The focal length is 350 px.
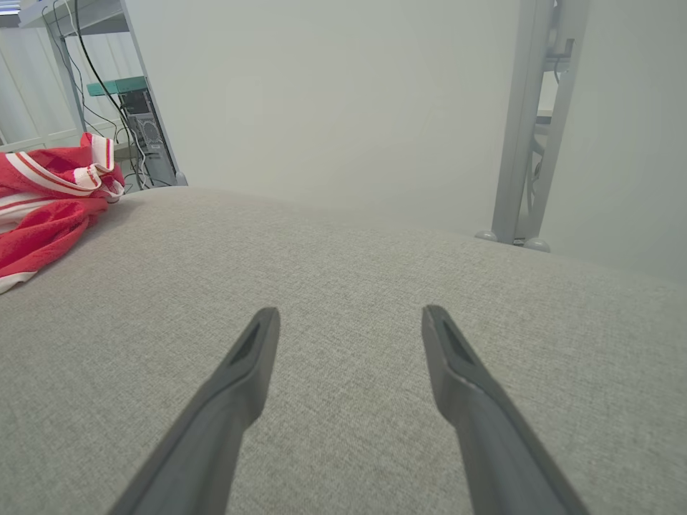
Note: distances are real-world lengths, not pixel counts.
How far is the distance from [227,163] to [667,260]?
2.963 ft

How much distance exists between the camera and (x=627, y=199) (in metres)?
0.437

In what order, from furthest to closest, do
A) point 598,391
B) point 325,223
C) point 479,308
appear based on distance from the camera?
point 325,223 > point 479,308 > point 598,391

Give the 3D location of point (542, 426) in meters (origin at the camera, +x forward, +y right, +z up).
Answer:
(0.138, 0.079, -0.067)

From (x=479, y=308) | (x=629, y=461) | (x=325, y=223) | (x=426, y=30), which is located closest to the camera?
(x=629, y=461)

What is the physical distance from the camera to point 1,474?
13.9 centimetres

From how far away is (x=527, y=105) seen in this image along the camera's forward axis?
0.459m

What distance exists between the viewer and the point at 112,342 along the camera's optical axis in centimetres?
20.3

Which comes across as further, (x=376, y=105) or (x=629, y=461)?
(x=376, y=105)

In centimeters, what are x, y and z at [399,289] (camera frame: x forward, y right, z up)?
(23.0, 3.6, -2.1)

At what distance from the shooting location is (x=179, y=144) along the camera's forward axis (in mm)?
1023

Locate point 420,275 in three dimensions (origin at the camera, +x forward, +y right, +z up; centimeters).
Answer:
(24.5, 5.3, -1.3)

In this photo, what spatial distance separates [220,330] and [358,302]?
82mm

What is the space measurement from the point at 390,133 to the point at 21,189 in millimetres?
487

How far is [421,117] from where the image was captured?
547mm

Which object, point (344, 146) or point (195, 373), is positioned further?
point (344, 146)

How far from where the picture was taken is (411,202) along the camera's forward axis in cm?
62.9

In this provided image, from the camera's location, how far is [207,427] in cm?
6.7

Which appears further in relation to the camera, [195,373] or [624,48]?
[624,48]

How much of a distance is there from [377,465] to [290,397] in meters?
0.048

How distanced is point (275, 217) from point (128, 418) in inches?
9.96

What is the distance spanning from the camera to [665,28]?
13.65 inches

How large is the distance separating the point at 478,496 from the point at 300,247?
0.247 m
